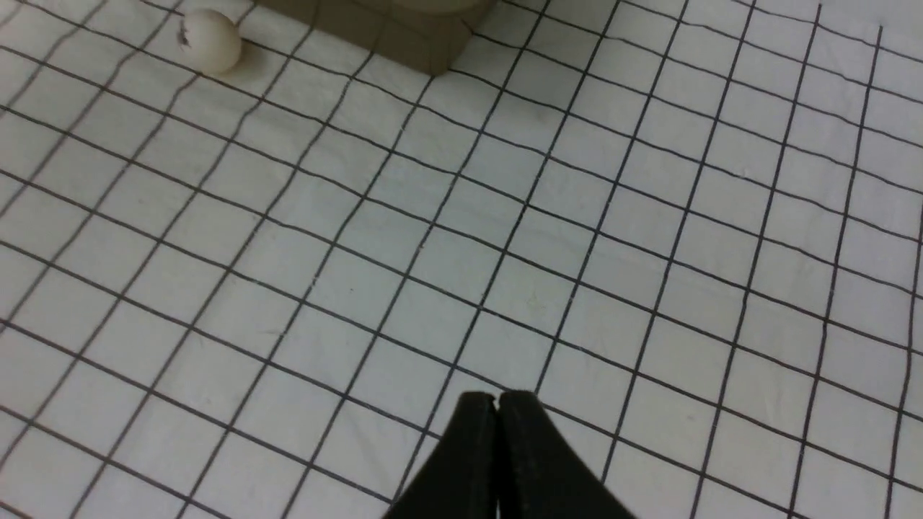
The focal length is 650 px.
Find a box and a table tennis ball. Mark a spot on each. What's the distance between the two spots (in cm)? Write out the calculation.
Box: at (414, 31), depth ≈ 41.3 cm
Table tennis ball: at (210, 38), depth ≈ 42.5 cm
Gap in the image plane ≈ 13.3 cm
Depth gap = 42.5 − 41.3 = 1.2 cm
Total distance = √(gap in the image plane² + depth gap²) = √(13.3² + 1.2²) = 13.4 cm
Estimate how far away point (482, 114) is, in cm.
44.9
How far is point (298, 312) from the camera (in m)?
0.38
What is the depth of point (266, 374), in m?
0.36
